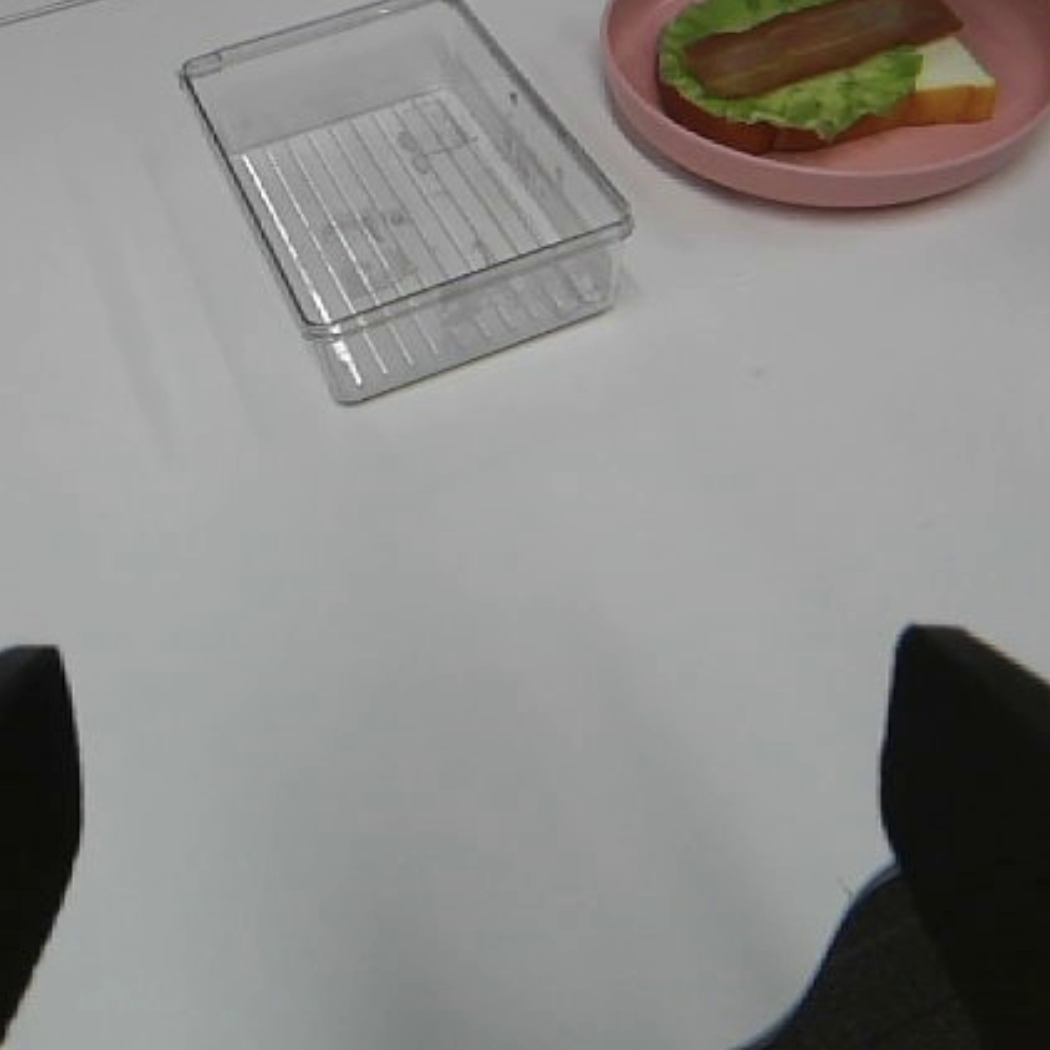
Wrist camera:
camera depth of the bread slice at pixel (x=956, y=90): 54 cm.
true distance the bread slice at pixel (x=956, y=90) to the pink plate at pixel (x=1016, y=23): 7 cm.
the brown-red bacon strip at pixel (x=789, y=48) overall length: 12 cm.
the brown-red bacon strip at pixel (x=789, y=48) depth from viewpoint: 55 cm.
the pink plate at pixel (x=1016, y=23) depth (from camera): 58 cm.
